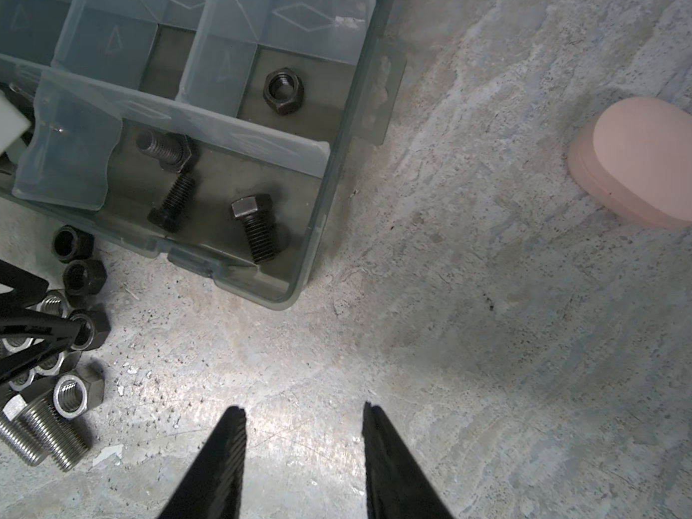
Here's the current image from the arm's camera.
Q1. If the arms must not cross, with one working from the image's left and the other from its right, which object goes to the right arm, the black nut located at x=283, y=84 or the black screw located at x=163, y=217?
Options: the black screw | the black nut
A1. the black nut

Q2. Scanning the photo bottom row first and moving up, which gets encountered earlier, the black nut located at x=283, y=84 or the black screw located at x=163, y=217?
Options: the black screw | the black nut
A2. the black screw

Q3. To push the black nut located at x=283, y=84 away from the black screw located at x=163, y=217, should I put my hand on the left or right side of the black nut located at x=283, y=84, as seen from the camera?
Options: left | right
A3. left

Q4. If the photo were read like a map with north at the top, which of the black screw located at x=163, y=217 or the black nut located at x=283, y=84 would be further south?
Options: the black screw | the black nut
A4. the black screw

